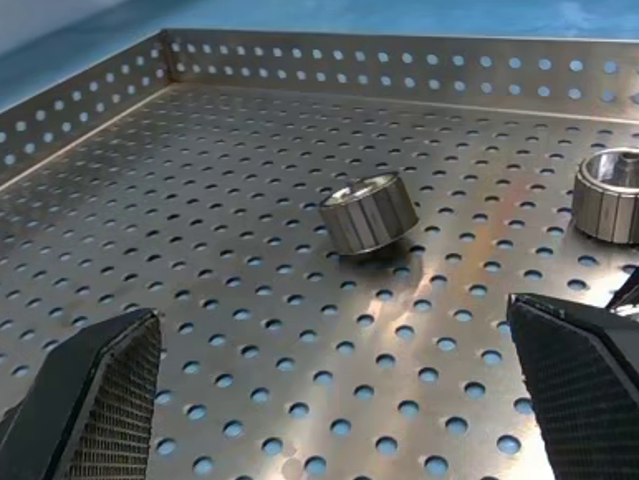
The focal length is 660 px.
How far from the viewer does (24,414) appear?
7.1 cm

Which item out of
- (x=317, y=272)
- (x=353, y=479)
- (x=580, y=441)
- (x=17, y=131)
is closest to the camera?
(x=580, y=441)

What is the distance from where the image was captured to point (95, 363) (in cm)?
8.1

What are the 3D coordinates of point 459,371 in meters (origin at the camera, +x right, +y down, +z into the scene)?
(0.047, 0.045, 0.225)

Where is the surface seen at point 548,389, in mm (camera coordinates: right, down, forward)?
(34, 22, 99)

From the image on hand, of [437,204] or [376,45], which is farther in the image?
[376,45]

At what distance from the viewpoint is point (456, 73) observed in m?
0.37

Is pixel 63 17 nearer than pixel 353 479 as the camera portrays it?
No

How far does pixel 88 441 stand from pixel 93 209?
0.979ft

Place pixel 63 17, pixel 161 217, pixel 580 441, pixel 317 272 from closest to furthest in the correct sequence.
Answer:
pixel 580 441 → pixel 317 272 → pixel 161 217 → pixel 63 17

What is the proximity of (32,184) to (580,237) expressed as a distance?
11.91 inches

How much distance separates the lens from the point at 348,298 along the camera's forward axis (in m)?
0.26

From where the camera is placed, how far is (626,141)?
1.069ft

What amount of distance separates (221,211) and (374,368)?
0.440 feet

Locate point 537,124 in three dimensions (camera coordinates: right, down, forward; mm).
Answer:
(115, -61, 354)

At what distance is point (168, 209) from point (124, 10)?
43.2 cm

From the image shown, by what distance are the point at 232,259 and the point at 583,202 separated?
148mm

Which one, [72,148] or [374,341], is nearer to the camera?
[374,341]

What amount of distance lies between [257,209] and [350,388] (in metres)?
0.13

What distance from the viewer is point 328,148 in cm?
36.5

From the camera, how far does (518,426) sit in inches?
8.06

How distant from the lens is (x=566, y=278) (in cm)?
25.3

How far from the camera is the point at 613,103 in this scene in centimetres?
34.0
